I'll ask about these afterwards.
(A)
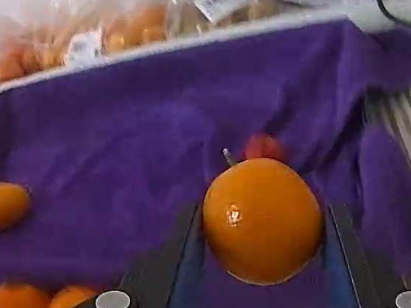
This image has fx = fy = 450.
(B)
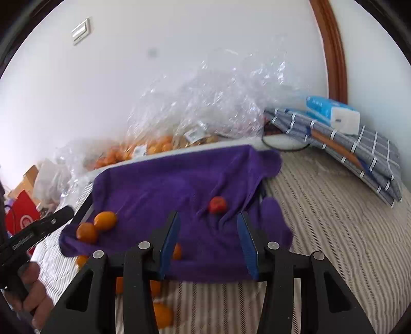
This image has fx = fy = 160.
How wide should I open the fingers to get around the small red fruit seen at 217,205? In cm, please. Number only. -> 2.4
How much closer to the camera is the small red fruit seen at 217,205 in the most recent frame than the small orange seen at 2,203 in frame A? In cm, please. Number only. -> 6.8
